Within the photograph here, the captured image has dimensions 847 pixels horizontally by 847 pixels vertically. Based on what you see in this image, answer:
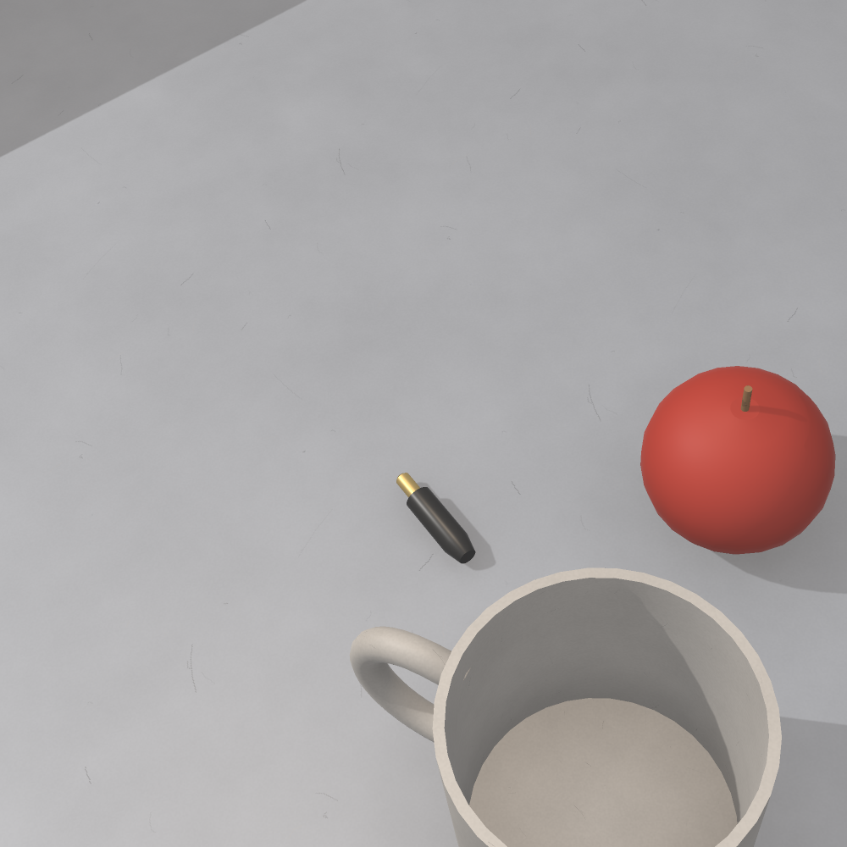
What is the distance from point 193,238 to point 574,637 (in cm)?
27.0

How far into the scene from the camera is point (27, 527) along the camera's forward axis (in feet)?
1.541

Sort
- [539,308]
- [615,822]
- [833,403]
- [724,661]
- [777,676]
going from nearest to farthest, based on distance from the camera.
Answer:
[724,661] → [615,822] → [777,676] → [833,403] → [539,308]

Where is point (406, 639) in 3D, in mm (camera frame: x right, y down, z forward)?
(-4, 59, 347)

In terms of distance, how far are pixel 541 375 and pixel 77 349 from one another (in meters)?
0.189

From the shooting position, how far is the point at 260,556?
45.2cm

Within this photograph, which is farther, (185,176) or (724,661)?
(185,176)

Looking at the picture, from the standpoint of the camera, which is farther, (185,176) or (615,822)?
(185,176)

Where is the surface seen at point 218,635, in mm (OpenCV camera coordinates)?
(-70, 72, 435)

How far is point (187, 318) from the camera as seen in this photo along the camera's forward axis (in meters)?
0.522

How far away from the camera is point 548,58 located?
59.4 centimetres

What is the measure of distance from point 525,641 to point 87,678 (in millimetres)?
160

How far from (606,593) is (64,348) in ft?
0.890

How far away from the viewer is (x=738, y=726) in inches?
13.82

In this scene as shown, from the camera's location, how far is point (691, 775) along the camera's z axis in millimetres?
386

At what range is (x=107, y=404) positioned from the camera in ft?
1.641

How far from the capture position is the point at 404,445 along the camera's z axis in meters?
0.474
